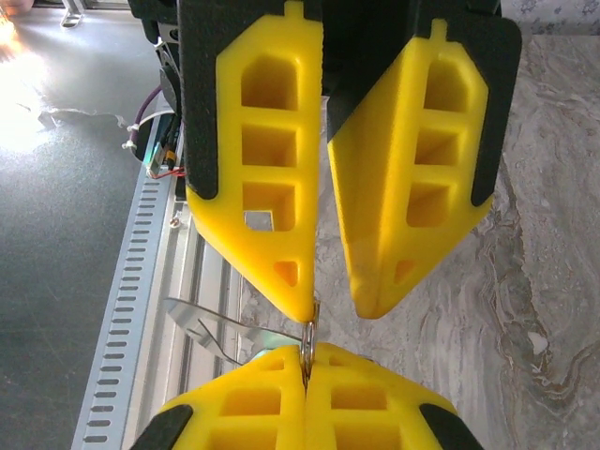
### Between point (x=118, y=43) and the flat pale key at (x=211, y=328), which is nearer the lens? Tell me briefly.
The flat pale key at (x=211, y=328).

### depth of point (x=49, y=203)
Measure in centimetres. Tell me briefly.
Looks like 41.1cm.

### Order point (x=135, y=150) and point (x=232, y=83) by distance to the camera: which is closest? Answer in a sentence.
Point (x=232, y=83) is closer.

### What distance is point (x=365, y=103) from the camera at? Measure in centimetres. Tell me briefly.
Close to 9.5cm.

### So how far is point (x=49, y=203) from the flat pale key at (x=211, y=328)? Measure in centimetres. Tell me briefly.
~24.3cm

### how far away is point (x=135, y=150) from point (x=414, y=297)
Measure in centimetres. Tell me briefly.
Around 37.5cm.

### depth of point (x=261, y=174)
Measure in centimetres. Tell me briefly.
Depth: 7.2cm.

